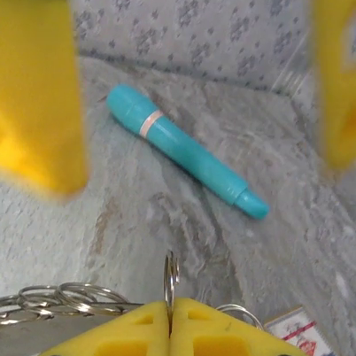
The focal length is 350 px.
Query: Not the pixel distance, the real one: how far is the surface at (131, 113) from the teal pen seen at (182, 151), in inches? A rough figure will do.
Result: In the real scene, the surface at (131, 113) and the teal pen seen at (182, 151) are separated by 3 in, point to point.
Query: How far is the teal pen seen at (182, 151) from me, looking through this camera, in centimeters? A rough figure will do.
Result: The camera sees the teal pen seen at (182, 151) at a depth of 40 cm.
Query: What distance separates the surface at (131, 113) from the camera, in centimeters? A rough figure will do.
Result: The estimated depth of the surface at (131, 113) from the camera is 41 cm.
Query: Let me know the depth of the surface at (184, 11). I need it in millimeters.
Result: In this image, the depth of the surface at (184, 11) is roughly 601 mm.
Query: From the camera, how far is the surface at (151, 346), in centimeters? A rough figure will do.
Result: Relative to the camera, the surface at (151, 346) sits at a depth of 7 cm.
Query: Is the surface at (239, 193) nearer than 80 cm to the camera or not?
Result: Yes.
